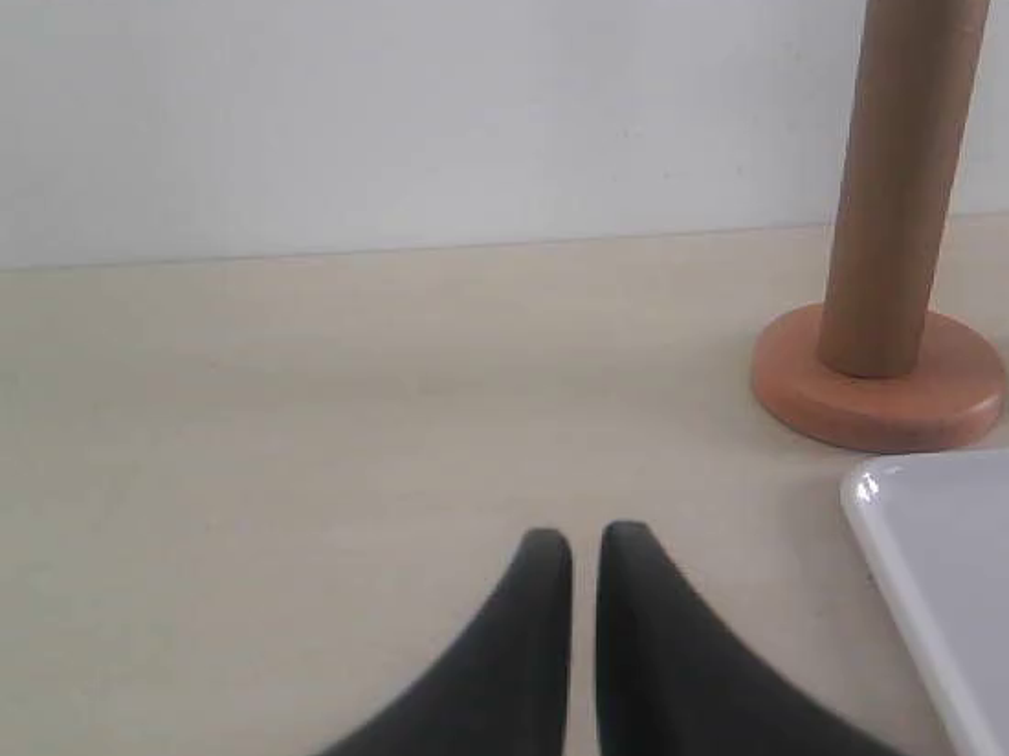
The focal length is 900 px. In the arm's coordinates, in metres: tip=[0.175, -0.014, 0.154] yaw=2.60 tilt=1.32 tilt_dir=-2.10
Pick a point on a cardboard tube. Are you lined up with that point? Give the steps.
Cardboard tube: at (923, 35)
Where the gripper would land if it went straight down: below the picture
Offset right in the picture ≈ 0.141 m
Offset up in the picture ≈ 0.319 m
Picture right, in the arm's axes = (cos(yaw), sin(yaw)) = (cos(2.60), sin(2.60)) = (-0.857, 0.516)
Picture up, in the arm's axes = (-sin(yaw), cos(yaw)) = (-0.516, -0.857)
Move = offset right × picture right + offset up × picture up = 0.141 × (-0.857, 0.516) + 0.319 × (-0.516, -0.857) = (-0.285, -0.201) m
Target = tip + move = (0.175, -0.014) + (-0.285, -0.201) = (-0.110, -0.215) m
Distance to move = √((-0.285)² + (-0.201)²) = 0.349 m
Lined up (within 0.02 m)? 0.349 ≥ 0.02, so no
